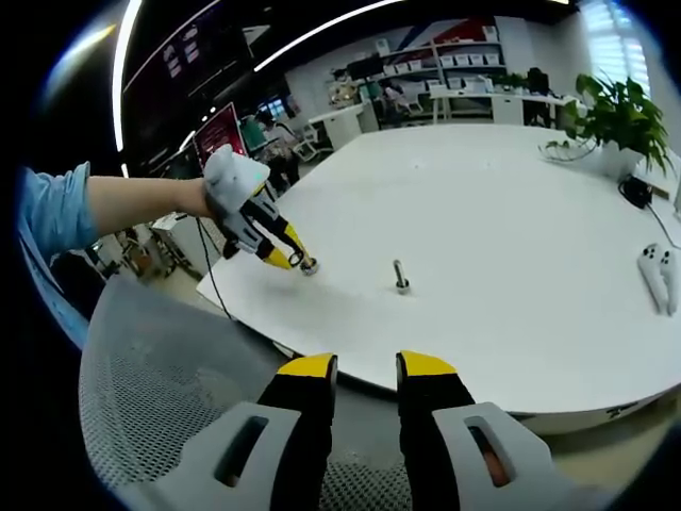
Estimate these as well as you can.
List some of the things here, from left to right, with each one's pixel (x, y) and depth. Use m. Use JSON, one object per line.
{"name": "white desk", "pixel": [343, 126], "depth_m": 3.317}
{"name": "metal bolt", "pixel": [402, 284], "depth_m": 0.323}
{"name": "white storage bin", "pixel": [454, 83], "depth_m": 3.604}
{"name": "white desk", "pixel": [493, 259], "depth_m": 0.315}
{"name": "white desk", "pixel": [507, 108], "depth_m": 1.872}

